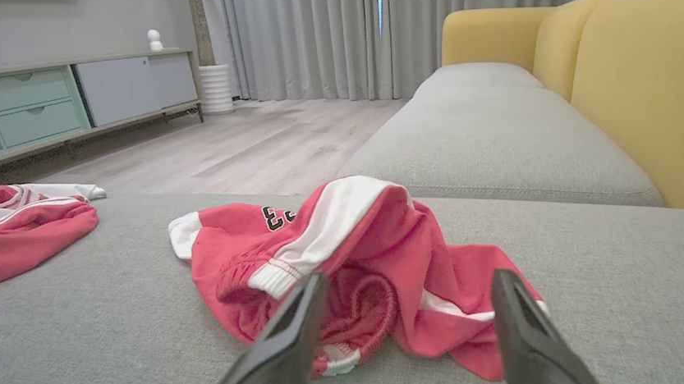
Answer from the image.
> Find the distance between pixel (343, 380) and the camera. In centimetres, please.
22.2
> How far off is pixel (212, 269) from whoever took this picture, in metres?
0.294
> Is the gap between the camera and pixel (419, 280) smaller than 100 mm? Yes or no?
no
